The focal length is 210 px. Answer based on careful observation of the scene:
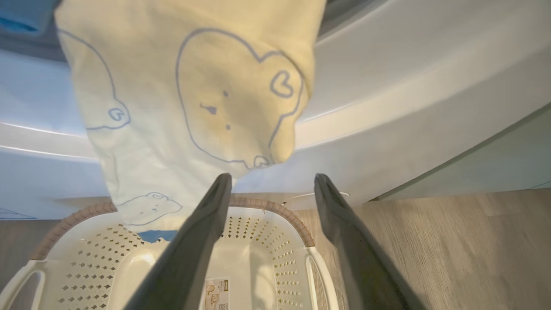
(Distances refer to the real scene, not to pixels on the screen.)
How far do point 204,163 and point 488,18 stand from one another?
173 millimetres

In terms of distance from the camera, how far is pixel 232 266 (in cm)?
35.0

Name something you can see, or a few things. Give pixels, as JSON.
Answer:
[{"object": "label", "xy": [216, 294]}]

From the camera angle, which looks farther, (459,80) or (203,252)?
(459,80)

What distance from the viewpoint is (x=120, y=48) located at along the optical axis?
94 millimetres

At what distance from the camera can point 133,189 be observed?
0.609 feet

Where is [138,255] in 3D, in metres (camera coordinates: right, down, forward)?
(-0.204, 0.150, 0.316)

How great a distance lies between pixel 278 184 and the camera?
9.94 inches

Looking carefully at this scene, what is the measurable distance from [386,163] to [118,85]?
22.9 centimetres

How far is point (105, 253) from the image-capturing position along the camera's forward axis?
273 millimetres

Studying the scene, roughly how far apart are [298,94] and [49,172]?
234mm

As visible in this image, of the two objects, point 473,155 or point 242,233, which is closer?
point 473,155

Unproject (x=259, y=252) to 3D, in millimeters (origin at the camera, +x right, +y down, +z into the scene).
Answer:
(-26, 162, 360)

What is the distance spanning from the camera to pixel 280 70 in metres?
0.080

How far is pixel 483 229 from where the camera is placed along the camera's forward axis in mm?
496

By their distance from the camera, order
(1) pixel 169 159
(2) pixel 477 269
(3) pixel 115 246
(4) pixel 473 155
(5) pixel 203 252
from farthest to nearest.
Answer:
1. (2) pixel 477 269
2. (3) pixel 115 246
3. (4) pixel 473 155
4. (1) pixel 169 159
5. (5) pixel 203 252

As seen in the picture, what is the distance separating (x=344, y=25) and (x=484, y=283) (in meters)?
0.627

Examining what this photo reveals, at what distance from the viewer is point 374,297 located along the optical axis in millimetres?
56
